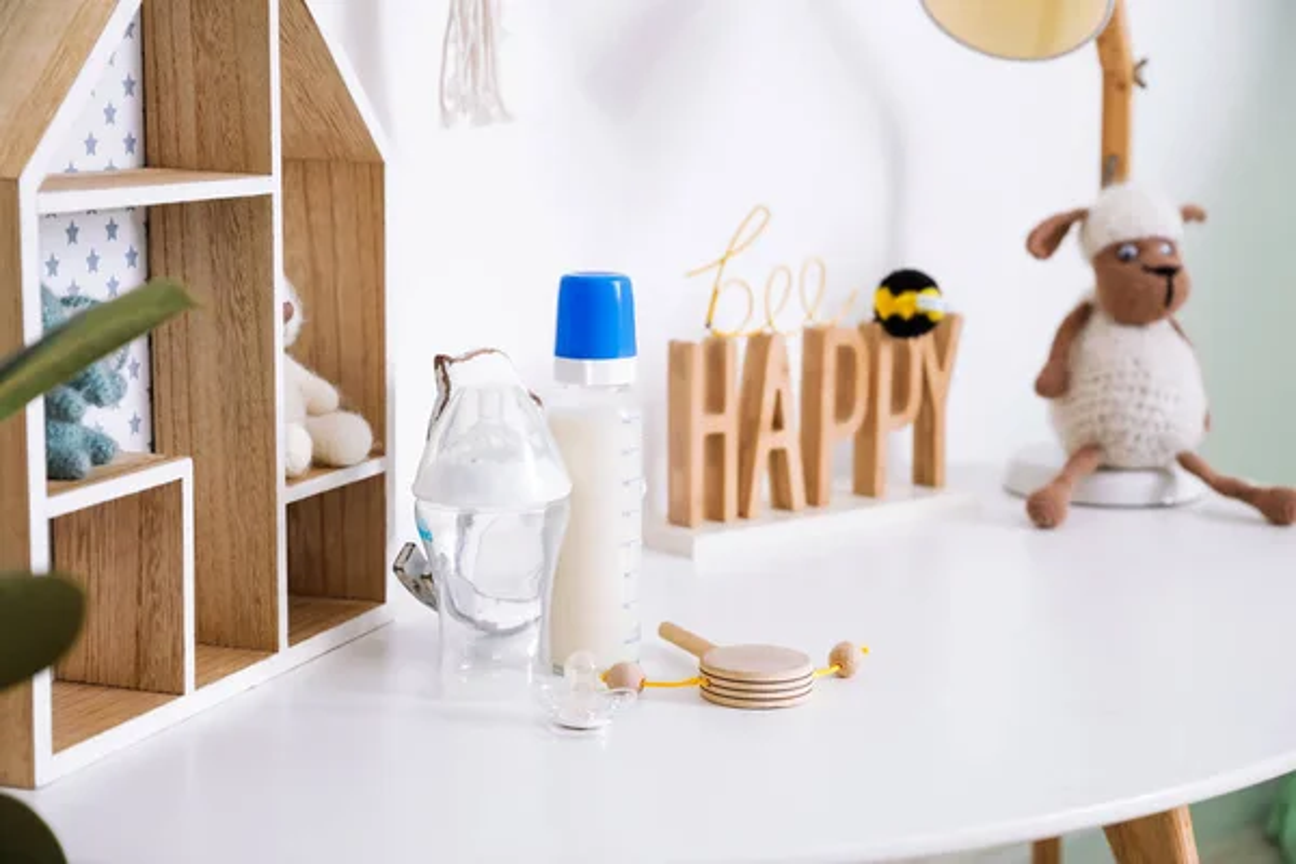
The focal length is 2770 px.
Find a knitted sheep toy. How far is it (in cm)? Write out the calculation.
Location: (1130, 355)
Opposite edges: (1109, 191), (1143, 467)
Size in pixels = √((1143 - 1109)² + (467 - 191)²) = 278 px
Real size ≈ 18.3 cm
Distance from the camera = focal length · real size / size in pixels = 2770 · 18.3 / 278 = 182.3 cm
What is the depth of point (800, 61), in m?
1.896
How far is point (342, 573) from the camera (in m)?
1.507
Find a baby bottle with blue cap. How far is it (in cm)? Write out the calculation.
Location: (599, 471)
Opposite edges: (599, 273), (599, 666)
Size in pixels = 666 - 273 = 393 px
Real size ≈ 20.0 cm
Distance from the camera = focal length · real size / size in pixels = 2770 · 20.0 / 393 = 141.0 cm
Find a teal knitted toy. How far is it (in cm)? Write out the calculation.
Location: (76, 400)
Opposite edges: (74, 297), (81, 478)
Size in pixels = √((81 - 74)² + (478 - 297)²) = 181 px
Real size ≈ 8.3 cm
Distance from the camera = focal length · real size / size in pixels = 2770 · 8.3 / 181 = 127.0 cm
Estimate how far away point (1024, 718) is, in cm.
134.4
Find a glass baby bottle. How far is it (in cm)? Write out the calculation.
Location: (484, 515)
Opposite edges: (484, 670), (489, 351)
Size in pixels = √((489 - 484)² + (670 - 351)²) = 319 px
Real size ≈ 16.0 cm
Distance from the camera = focal length · real size / size in pixels = 2770 · 16.0 / 319 = 138.9 cm
